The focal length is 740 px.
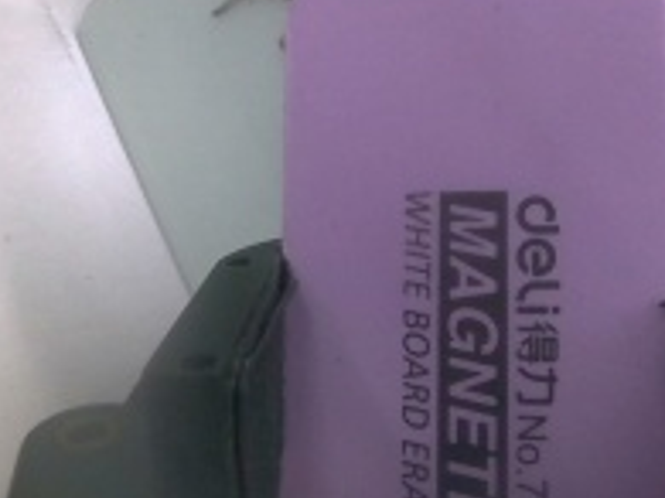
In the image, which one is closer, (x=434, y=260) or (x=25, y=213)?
(x=434, y=260)

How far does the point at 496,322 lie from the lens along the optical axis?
79mm

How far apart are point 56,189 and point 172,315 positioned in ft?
0.12

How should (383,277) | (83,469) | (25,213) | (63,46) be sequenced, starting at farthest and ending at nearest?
(63,46) > (25,213) > (383,277) > (83,469)

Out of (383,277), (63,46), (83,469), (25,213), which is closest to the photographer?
(83,469)

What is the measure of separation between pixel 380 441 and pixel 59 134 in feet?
0.41

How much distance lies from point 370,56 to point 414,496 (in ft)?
0.17

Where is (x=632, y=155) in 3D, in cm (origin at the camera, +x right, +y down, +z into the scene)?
(3.3, -1.0, 7.8)

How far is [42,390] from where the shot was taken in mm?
139

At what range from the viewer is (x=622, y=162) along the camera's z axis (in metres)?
0.08

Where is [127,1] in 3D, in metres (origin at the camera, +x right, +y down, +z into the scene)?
(-0.049, -0.060, 0.185)

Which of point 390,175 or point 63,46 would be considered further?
point 63,46

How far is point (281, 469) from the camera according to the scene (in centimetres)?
8.4

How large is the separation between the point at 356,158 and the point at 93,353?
83mm

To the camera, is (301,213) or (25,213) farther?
(25,213)

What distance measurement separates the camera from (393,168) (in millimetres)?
85

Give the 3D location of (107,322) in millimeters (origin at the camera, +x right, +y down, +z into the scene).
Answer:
(-44, 15, 152)

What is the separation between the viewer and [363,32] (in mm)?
89

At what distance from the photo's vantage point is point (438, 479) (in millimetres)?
79

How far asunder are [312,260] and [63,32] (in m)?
0.14

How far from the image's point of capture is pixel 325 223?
8.7 cm

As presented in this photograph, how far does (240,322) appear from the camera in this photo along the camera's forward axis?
0.254ft
